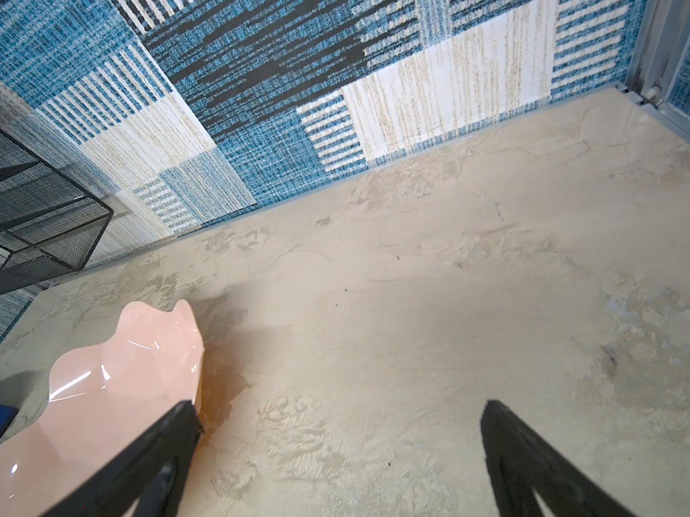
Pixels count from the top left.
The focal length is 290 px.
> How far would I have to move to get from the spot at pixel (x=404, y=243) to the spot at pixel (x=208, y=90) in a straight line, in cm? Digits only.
32.8
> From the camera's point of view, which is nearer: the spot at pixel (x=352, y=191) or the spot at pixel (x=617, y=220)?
spot at pixel (x=617, y=220)
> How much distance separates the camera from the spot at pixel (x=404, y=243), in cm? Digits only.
32.9
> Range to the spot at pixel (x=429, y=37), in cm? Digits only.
34.6
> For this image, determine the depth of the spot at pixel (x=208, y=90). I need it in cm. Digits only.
39.3
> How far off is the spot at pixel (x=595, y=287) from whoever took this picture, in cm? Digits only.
23.2
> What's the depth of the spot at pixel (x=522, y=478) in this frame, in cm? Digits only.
7.7
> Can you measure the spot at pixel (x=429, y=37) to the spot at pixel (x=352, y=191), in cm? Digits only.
19.4
